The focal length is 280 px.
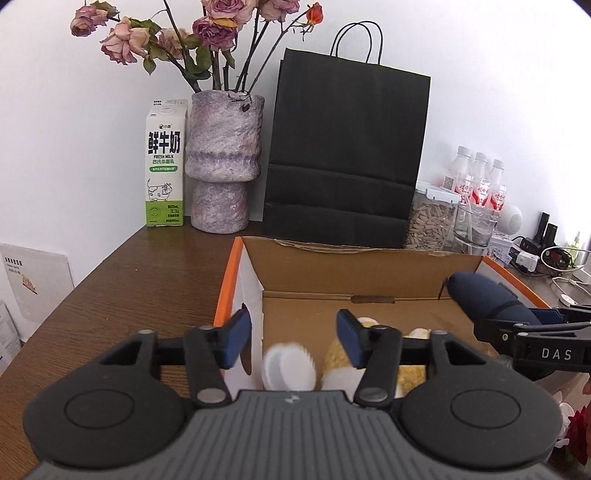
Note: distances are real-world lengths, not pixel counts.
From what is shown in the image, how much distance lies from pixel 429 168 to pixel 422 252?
1.064ft

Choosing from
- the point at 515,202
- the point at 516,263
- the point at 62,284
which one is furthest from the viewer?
the point at 62,284

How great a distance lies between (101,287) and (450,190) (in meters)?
0.628

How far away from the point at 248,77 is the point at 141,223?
38.7cm

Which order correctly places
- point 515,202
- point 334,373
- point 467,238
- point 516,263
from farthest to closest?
point 515,202, point 516,263, point 467,238, point 334,373

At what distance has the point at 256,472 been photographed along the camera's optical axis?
36 millimetres

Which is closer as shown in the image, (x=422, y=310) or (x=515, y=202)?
(x=422, y=310)

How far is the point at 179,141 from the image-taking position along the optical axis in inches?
16.49

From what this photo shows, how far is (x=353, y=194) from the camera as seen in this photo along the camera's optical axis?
0.442 m

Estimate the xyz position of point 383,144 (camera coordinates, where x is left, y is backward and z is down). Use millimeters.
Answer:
(-147, -411, -166)

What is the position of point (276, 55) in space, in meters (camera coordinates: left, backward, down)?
(0.031, -0.431, -0.362)

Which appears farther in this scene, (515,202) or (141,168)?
(515,202)

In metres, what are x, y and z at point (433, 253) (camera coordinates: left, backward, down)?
(-0.171, -0.306, 0.007)

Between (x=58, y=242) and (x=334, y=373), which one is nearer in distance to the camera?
(x=334, y=373)

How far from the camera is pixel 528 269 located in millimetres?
464

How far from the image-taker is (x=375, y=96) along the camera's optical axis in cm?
38.5

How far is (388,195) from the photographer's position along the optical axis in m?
0.441

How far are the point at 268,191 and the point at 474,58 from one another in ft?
1.916

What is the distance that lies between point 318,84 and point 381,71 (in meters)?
0.109

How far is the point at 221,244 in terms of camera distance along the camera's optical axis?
42.8 centimetres

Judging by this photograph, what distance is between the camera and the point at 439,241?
19.19 inches

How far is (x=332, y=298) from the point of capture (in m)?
0.314
